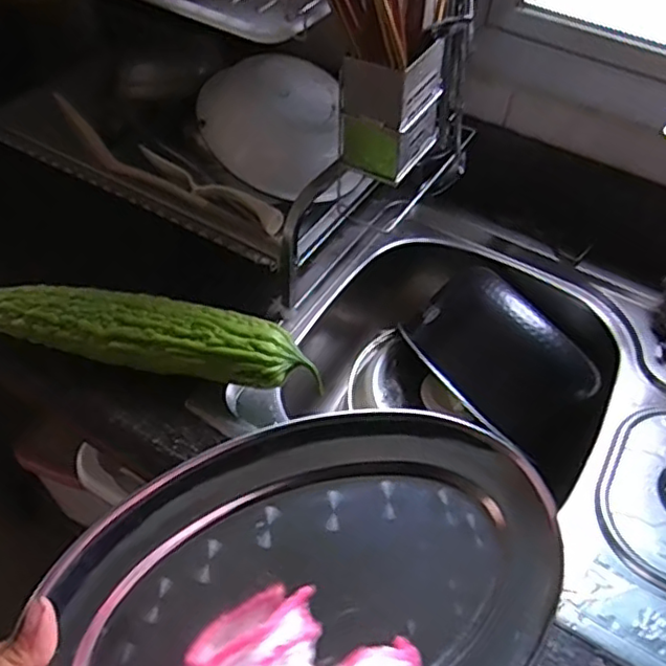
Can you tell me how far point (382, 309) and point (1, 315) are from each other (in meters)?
0.446

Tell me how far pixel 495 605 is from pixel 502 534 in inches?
1.76

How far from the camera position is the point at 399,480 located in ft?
1.462

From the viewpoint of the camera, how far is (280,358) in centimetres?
60.9

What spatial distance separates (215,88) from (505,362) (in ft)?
1.449

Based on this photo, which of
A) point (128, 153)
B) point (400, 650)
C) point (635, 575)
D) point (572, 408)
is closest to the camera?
point (400, 650)

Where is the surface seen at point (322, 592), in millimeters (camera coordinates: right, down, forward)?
(-7, 159, 408)

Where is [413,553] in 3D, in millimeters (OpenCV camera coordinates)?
(52, 143, 433)

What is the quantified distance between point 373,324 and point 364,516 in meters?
0.454

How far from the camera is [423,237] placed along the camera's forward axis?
0.844 metres

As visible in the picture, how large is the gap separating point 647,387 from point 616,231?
196mm

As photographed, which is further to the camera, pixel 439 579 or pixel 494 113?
pixel 494 113

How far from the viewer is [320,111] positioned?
2.455 feet

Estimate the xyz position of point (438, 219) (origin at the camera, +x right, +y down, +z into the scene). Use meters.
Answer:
(0.133, -0.144, 0.843)

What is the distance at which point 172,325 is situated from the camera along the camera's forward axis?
608 millimetres

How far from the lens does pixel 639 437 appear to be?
0.663 metres

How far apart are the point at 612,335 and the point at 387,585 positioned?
46.5 centimetres

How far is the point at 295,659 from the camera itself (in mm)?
337

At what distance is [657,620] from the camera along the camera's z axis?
53.6 centimetres

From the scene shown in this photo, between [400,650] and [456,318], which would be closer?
[400,650]

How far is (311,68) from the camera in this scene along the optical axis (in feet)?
2.418

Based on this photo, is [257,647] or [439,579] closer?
[257,647]

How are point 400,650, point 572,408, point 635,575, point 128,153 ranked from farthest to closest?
1. point 128,153
2. point 572,408
3. point 635,575
4. point 400,650
